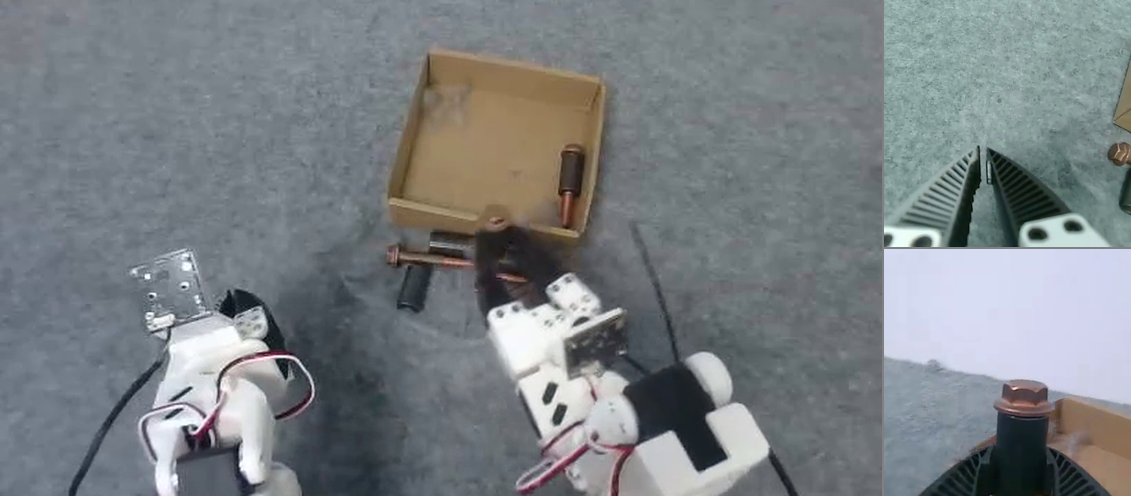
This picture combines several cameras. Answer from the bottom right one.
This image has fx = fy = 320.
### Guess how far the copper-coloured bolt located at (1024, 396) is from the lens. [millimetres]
112 millimetres.

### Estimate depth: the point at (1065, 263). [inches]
18.5 inches, roughly.

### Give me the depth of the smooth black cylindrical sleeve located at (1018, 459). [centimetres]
Estimated at 11.5 centimetres.

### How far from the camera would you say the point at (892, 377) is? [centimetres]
That's 57.2 centimetres.

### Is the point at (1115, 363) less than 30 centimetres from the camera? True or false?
false

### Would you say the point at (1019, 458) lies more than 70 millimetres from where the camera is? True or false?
true

